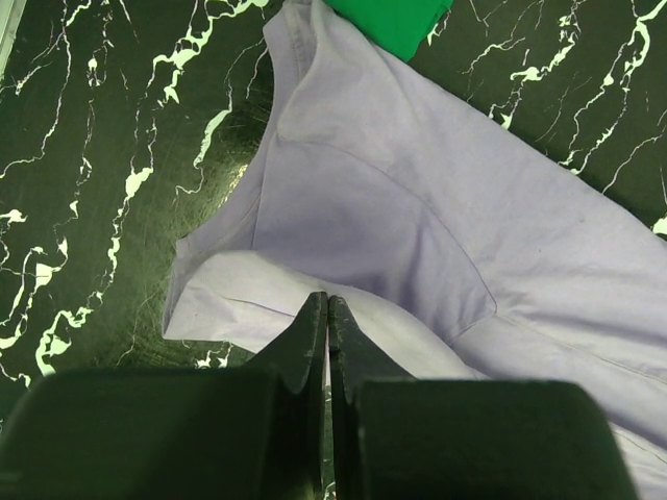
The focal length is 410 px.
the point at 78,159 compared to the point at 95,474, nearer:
The point at 95,474
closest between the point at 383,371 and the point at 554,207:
The point at 383,371
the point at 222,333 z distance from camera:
30.8 centimetres
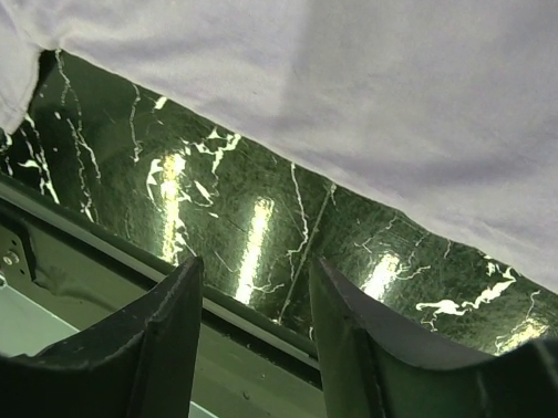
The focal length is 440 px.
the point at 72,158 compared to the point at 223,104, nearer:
The point at 223,104
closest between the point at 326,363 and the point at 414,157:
The point at 326,363
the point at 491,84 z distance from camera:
15.6 centimetres
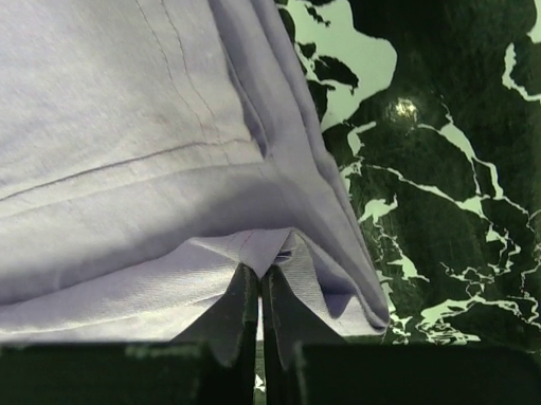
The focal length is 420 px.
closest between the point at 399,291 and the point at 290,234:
The point at 290,234
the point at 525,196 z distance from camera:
14.7 centimetres
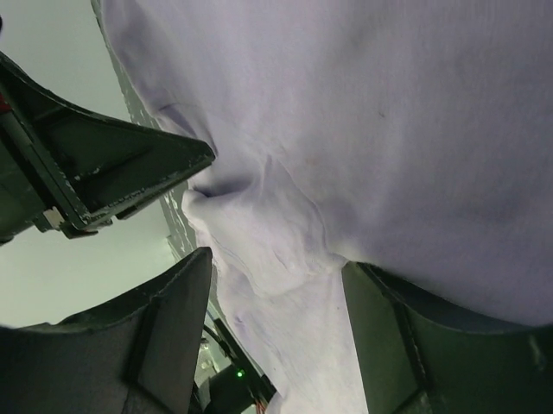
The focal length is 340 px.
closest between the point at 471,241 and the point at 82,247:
The point at 471,241
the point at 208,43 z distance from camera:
17.5 centimetres
